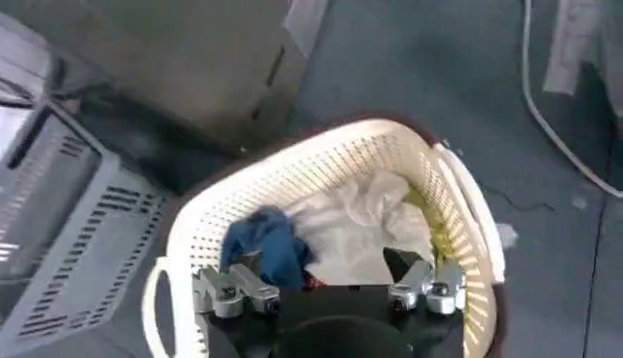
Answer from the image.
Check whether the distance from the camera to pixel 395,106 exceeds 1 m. Nope
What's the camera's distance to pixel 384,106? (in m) Approximately 0.670 m
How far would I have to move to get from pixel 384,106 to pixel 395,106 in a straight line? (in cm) Approximately 2.3 cm
